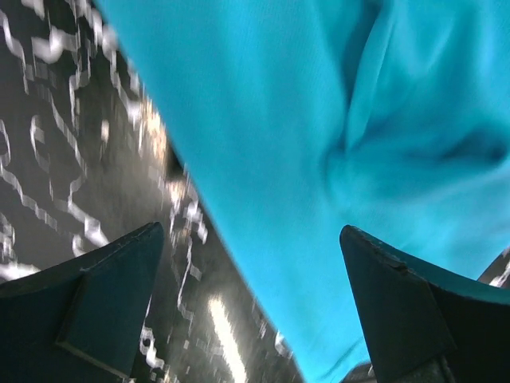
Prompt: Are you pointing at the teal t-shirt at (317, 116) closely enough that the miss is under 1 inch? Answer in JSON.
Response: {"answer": false}

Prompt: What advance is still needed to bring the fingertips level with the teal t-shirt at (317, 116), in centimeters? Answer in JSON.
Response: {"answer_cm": 6.5}

